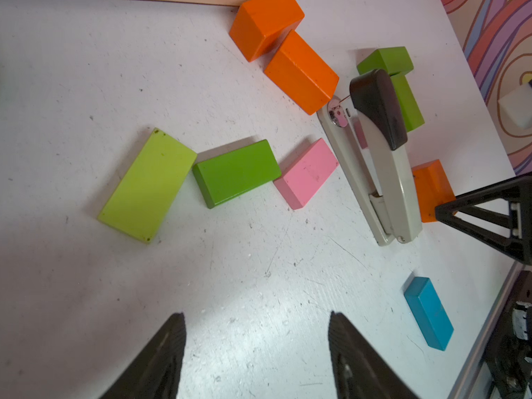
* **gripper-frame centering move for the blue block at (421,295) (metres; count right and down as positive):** [0.161, 0.098]
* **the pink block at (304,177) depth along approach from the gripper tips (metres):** 0.112
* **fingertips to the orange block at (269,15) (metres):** 0.206
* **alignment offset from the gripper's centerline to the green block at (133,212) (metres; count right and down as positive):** [-0.067, -0.021]
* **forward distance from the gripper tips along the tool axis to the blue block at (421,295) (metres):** 0.099
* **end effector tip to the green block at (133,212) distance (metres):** 0.086
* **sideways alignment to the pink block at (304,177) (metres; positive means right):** 0.039
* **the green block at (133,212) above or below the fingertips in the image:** above
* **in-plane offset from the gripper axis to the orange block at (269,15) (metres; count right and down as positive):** [0.011, -0.122]
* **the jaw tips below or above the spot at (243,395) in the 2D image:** above
